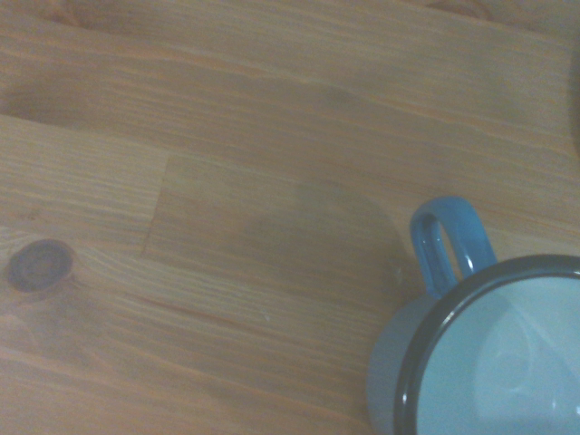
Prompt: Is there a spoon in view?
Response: No, there isn't

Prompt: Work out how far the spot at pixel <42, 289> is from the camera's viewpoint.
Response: 22.4 cm

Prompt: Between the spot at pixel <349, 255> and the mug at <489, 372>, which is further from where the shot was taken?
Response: The spot at pixel <349, 255>

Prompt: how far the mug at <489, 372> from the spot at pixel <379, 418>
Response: 6.8 cm

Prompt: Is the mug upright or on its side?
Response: Upright

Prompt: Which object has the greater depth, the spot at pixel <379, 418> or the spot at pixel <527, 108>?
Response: The spot at pixel <527, 108>

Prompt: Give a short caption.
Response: Blue mug on a wooden table

